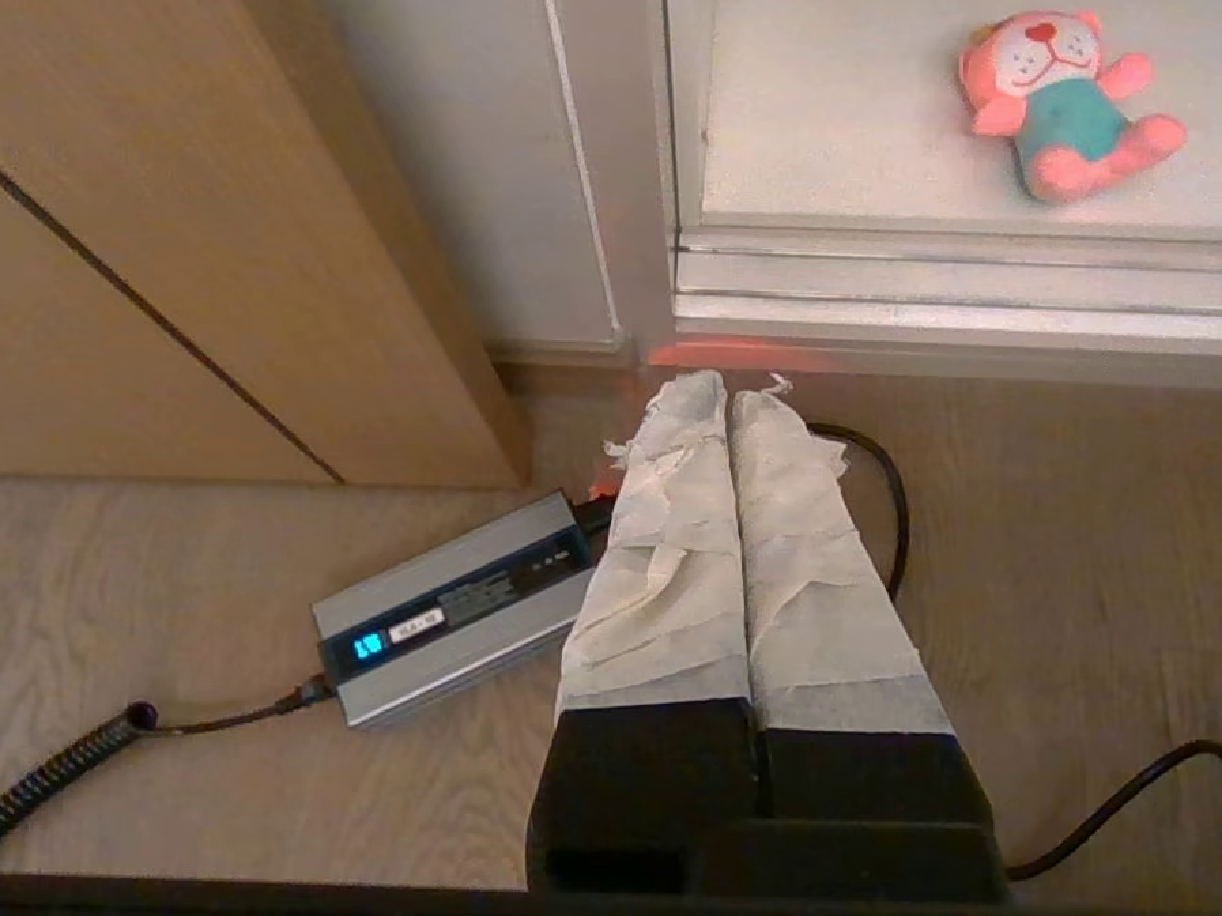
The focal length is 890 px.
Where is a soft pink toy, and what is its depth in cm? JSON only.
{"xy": [1060, 101], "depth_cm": 68.0}
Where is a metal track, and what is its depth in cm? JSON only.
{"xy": [1053, 282], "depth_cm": 70.4}
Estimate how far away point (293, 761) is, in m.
0.674
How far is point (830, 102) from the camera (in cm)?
77.5
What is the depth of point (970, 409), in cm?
74.1
